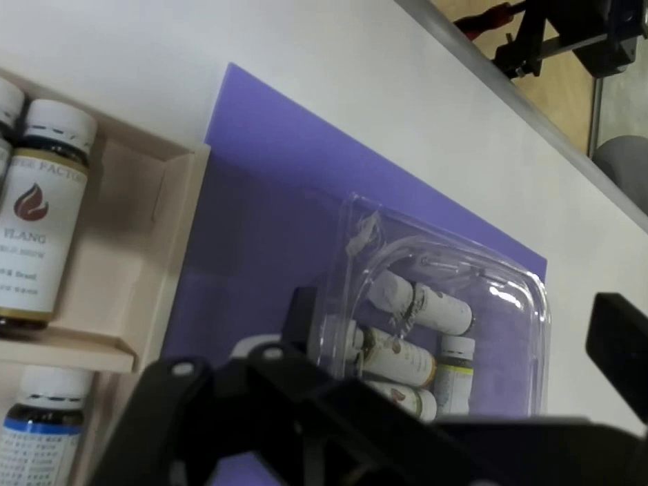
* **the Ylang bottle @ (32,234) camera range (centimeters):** 16.7
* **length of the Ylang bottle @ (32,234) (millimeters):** 77
